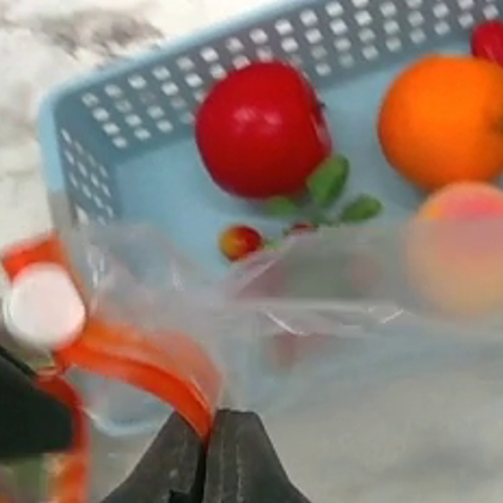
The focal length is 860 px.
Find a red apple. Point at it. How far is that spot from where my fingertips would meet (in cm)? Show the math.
Where the fingertips would meet: at (212, 423), depth ≈ 14.9 cm
Red apple: at (259, 124), depth ≈ 46.3 cm
Forward = object depth − fingertip depth = 46.3 − 14.9 = 31.4 cm
Right of the fingertips ≈ 1.1 cm
Down from the fingertips ≈ -12.3 cm
Distance = √(forward² + right² + down²) = √(31.4² + 1.1² + (-12.3)²) = 33.7 cm
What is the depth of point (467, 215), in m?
0.422
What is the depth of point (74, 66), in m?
0.595
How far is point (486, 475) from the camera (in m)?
0.451
